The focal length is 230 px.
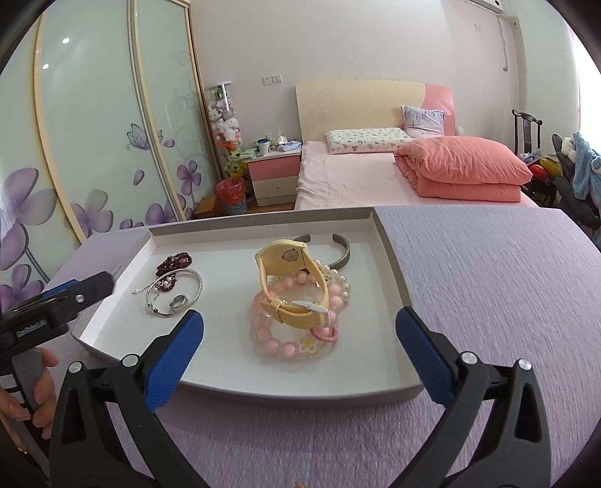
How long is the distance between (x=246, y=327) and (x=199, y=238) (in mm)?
167

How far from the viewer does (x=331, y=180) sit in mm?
1204

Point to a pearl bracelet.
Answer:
(338, 282)

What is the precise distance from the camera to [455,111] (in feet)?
5.310

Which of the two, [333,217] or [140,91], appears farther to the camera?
[140,91]

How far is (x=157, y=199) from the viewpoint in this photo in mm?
1307

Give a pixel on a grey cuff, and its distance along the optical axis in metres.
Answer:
(340, 249), 0.253 metres

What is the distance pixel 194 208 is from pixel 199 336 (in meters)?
1.847

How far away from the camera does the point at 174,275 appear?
0.251 m

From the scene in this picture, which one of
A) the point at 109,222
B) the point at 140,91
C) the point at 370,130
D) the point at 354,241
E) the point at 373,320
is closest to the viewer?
the point at 373,320

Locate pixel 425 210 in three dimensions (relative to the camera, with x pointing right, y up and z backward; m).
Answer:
(0.184, 0.049, -0.304)

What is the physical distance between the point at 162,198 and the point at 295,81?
1463mm

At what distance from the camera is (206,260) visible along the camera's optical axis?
0.270m

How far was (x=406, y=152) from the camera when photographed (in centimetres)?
109.3

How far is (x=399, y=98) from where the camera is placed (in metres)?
1.611

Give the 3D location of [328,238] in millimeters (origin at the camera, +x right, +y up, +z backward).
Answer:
(33, 7, -270)

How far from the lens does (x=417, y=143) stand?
99.6 centimetres

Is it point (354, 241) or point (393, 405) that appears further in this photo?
point (354, 241)

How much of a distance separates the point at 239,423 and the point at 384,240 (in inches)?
8.00
